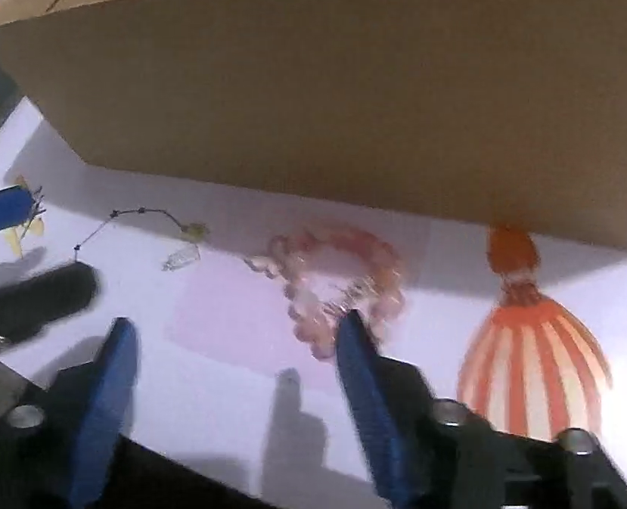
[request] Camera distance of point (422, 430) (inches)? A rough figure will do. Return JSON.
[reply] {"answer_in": 3}
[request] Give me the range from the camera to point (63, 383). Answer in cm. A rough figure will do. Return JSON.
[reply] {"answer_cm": 8}
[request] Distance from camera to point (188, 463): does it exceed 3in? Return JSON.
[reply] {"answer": true}
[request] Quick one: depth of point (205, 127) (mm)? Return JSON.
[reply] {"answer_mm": 168}
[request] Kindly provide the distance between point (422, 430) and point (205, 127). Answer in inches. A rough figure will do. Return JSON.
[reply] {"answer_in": 5}
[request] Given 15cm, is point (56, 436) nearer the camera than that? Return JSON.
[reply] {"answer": true}
